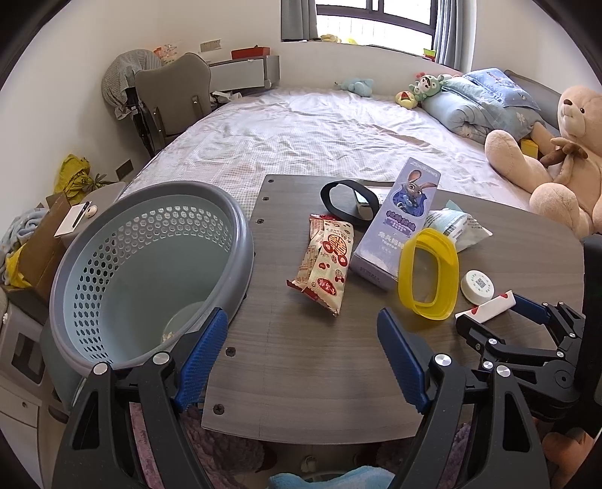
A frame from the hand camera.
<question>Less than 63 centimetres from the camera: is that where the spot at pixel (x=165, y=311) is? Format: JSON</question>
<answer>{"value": true}</answer>
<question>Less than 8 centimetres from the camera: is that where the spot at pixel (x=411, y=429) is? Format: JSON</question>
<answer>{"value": false}</answer>
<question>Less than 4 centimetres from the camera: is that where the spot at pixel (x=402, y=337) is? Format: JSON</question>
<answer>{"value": false}</answer>
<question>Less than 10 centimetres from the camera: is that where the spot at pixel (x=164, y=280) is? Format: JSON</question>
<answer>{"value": false}</answer>
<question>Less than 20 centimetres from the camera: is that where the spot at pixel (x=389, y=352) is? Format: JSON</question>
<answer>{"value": true}</answer>
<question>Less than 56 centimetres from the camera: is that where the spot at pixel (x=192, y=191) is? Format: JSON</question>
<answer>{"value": true}</answer>
